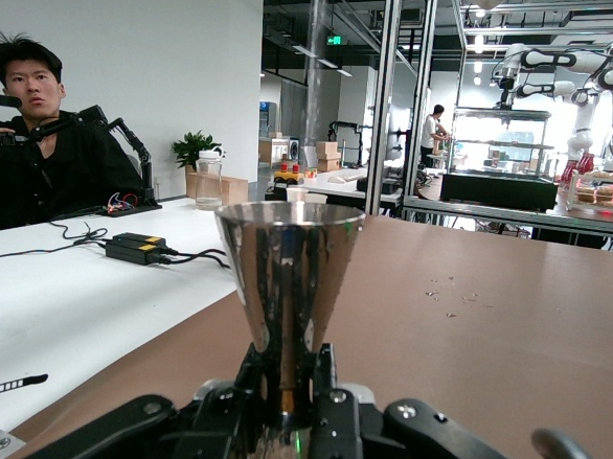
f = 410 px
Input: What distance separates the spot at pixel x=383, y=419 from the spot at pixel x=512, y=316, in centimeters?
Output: 63.0 cm.
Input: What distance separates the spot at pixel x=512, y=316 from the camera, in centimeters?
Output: 65.3 cm.
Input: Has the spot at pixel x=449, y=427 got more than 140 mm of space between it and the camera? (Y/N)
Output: N.
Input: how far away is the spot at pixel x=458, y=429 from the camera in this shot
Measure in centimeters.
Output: 10.3 cm.
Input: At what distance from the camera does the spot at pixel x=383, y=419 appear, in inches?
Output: 4.5 in.
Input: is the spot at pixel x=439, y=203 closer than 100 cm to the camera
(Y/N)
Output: N.
